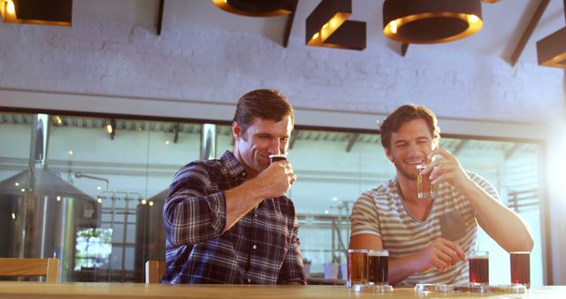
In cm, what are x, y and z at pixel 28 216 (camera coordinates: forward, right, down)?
(494, -188, 49)

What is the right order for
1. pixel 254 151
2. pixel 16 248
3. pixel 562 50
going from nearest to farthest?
1. pixel 254 151
2. pixel 562 50
3. pixel 16 248

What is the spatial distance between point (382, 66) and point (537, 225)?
6.19 feet

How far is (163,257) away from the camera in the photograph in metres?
5.11

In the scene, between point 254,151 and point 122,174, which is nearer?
point 254,151

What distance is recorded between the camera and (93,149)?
200 inches

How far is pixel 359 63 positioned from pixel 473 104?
40.1 inches

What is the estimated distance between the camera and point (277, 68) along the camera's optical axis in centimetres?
527

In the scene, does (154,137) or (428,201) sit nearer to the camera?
(428,201)

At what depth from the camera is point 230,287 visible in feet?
4.89

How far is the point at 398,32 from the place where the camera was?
3021mm

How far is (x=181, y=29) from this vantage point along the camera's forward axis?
5.20 meters

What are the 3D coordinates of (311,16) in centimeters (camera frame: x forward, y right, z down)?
(423, 18, -84)

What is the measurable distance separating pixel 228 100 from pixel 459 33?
8.20 feet

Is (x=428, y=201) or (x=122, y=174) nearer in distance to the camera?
(x=428, y=201)

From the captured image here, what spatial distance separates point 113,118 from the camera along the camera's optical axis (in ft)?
16.6

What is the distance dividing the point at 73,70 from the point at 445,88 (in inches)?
116

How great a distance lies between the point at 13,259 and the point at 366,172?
366cm

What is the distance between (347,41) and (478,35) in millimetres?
1751

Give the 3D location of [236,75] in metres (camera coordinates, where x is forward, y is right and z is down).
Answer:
(5.18, -0.36, -0.57)

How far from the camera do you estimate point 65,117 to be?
198 inches

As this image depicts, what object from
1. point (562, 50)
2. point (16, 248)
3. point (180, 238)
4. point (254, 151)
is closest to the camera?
point (180, 238)

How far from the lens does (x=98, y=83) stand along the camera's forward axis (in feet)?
16.2
